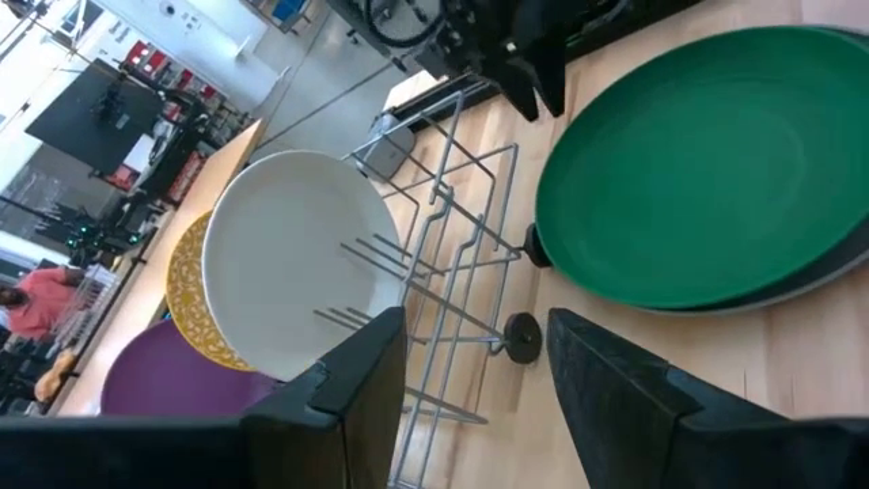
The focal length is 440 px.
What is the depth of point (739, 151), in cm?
34.5
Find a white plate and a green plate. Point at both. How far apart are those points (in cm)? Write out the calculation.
White plate: pixel (300, 204), depth ≈ 44.6 cm
Green plate: pixel (704, 189), depth ≈ 35.0 cm
Difference in the image plane ≈ 35.2 cm
Depth difference = 44.6 − 35.0 = 9.6 cm
Total distance = √(difference in the image plane² + depth difference²) = √(35.2² + 9.6²) = 36.5 cm
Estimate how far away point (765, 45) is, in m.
0.34
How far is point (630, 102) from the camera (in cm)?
42.1
